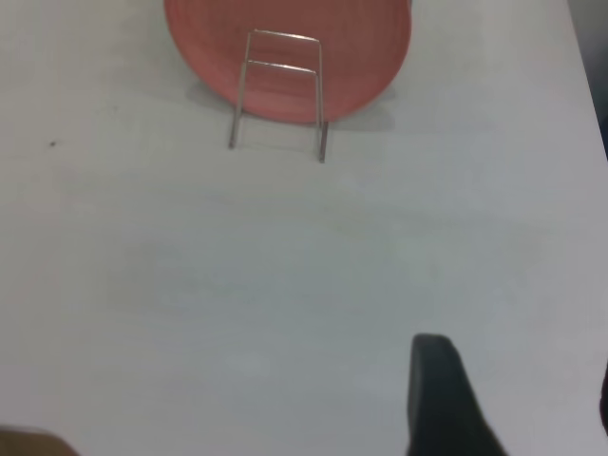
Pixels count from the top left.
How far does the camera sit from the spot at pixel x=242, y=161?
(1) 53.6 cm (2) 156.0 cm (3) 91.4 cm (4) 266.1 cm

1

How far from the camera would you say the spot at pixel x=441, y=316 is?
(1) 76.4 cm (2) 46.8 cm

2

depth check: the spot at pixel x=275, y=100 vs the spot at pixel x=458, y=425, which is farther
(1) the spot at pixel x=458, y=425 (2) the spot at pixel x=275, y=100

2

The spot at pixel x=28, y=396 or the spot at pixel x=562, y=104: which one is farther away from the camera?
(1) the spot at pixel x=28, y=396 (2) the spot at pixel x=562, y=104

2

The spot at pixel x=471, y=122: less than 88 cm from camera?
(1) No (2) Yes

2

